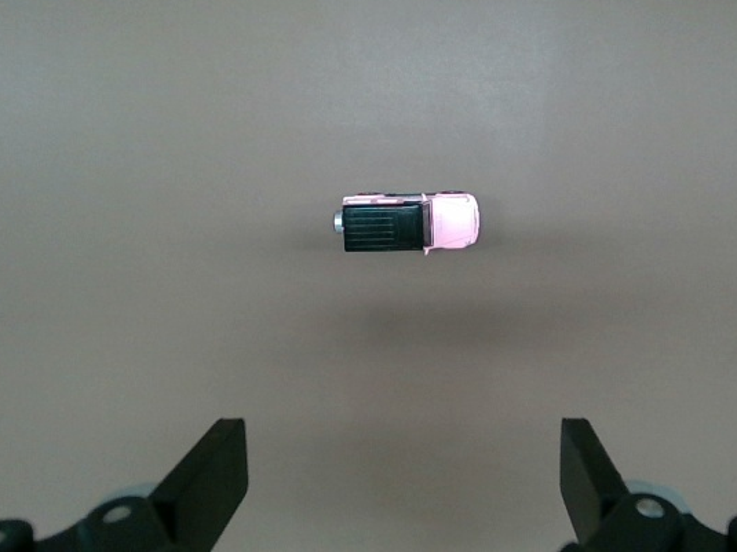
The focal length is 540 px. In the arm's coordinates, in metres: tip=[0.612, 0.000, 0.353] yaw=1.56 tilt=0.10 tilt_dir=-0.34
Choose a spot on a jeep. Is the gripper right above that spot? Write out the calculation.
Jeep: at (408, 223)
Where the gripper would land: (439, 226)
Error right in the image ≈ -0.019 m
Error up in the image ≈ 0.022 m
Image right, in the arm's axes = (cos(yaw), sin(yaw)) = (cos(1.56), sin(1.56)) = (0.011, 1.000)
Image up, in the arm's axes = (-sin(yaw), cos(yaw)) = (-1.000, 0.011)
Move = error right × image right + error up × image up = -0.019 × (0.011, 1.000) + 0.022 × (-1.000, 0.011) = (-0.022, -0.019) m
New position = tip + move = (0.612, 0.000) + (-0.022, -0.019) = (0.590, -0.019) m
Length of the move = √((-0.022)² + (-0.019)²) = 0.029 m
Lined up (within 0.02 m)? 0.029 ≥ 0.02, so no
